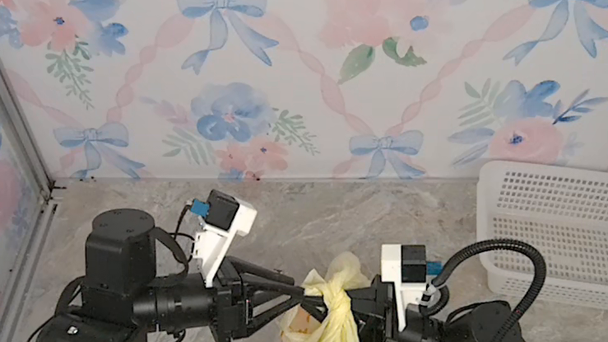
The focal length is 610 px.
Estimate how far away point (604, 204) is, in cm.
113.7
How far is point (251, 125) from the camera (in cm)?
117.4
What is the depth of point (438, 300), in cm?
68.5
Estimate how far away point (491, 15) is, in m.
1.007
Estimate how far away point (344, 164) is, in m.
1.247
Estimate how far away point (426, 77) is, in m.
1.098
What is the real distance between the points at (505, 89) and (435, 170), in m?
0.223
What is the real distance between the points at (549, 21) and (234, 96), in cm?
55.1
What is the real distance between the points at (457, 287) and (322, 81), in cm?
43.7
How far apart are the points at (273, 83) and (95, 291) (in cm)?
64.4
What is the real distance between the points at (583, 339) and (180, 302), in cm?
71.7
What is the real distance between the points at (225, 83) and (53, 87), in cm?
30.8
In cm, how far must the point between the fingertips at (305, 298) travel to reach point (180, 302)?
14.3
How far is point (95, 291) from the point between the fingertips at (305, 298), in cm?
22.6
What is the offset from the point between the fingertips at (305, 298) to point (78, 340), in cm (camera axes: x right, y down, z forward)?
-19.9, 2.5, -14.5
